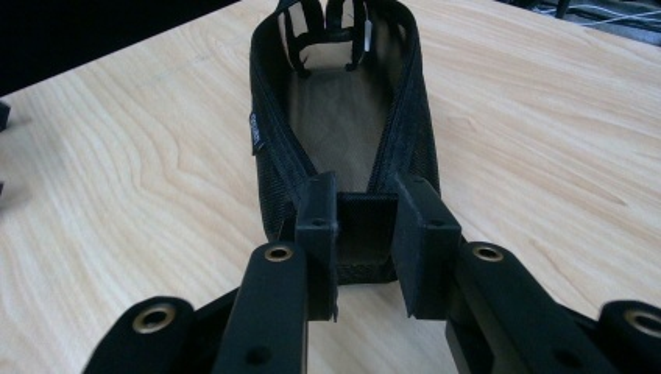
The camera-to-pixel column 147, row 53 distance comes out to 33.2 centimeters.
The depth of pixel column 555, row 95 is 25.2 centimeters.
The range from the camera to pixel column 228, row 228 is 19.3 centimeters.
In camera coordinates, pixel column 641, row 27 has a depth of 136.4 centimeters.
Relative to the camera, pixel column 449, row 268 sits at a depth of 7.6 centimeters.
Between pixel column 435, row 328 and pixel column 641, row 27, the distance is 185.2 centimeters.
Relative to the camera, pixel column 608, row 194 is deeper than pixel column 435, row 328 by 4.1 centimeters.
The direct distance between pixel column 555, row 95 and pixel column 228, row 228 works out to 25.2 centimeters.
